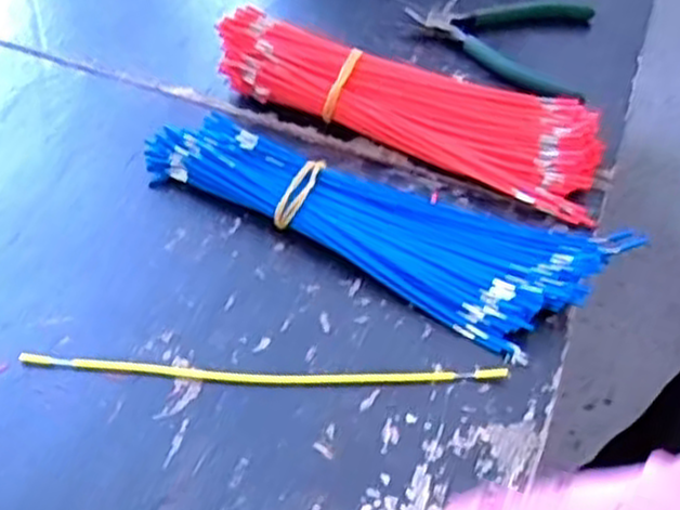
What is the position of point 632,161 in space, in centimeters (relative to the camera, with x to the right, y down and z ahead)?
(48.1, -15.3, 137.7)

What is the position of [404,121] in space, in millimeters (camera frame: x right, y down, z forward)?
(39, -81, 510)

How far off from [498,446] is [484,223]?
14.1cm

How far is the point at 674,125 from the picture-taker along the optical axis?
143.1cm

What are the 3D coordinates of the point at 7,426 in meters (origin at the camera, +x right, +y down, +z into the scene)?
(-0.147, 0.076, 0.368)

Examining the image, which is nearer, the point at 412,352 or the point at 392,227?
the point at 412,352

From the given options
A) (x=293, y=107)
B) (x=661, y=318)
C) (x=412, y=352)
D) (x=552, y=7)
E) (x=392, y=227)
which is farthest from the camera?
(x=661, y=318)

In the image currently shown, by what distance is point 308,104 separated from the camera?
52.9 cm

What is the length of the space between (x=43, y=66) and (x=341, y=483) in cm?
36.1

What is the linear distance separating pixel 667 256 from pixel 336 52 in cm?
94.5

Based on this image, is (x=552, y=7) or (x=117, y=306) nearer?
(x=117, y=306)

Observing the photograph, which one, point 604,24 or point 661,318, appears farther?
point 661,318

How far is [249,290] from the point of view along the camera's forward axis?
0.437 meters

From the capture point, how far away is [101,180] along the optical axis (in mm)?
493

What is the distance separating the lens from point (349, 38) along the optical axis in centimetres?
65.4

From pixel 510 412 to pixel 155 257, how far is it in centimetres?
20.2

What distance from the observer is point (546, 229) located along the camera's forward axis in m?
0.482

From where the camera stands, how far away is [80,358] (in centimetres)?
39.8

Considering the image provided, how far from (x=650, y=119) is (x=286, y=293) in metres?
1.154

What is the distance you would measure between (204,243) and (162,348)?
73 mm

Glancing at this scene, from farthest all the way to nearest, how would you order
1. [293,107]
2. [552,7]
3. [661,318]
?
[661,318] → [552,7] → [293,107]

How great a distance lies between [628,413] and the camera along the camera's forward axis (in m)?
1.094

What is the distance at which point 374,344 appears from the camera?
41.3 cm
